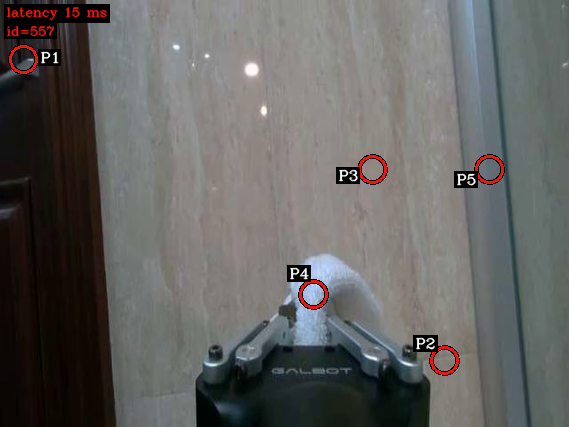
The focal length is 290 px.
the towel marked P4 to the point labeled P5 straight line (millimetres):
293
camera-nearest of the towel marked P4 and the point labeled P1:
towel marked P4
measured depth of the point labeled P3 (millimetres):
382
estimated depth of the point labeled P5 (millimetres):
345
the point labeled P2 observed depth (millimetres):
374
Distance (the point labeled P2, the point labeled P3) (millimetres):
208
